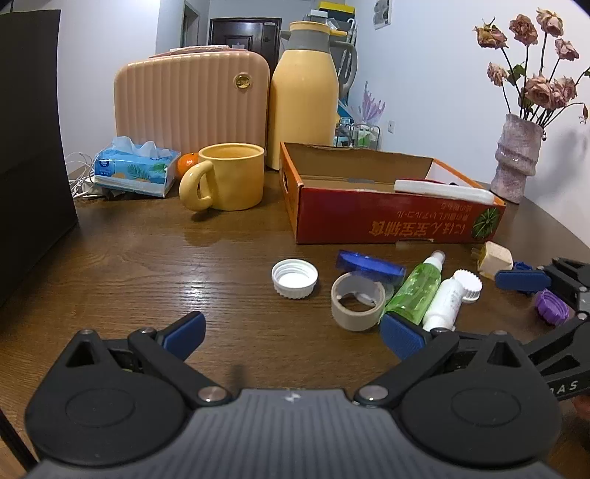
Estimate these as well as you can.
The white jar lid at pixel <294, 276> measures 40 mm across.
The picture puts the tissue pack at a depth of 365 mm.
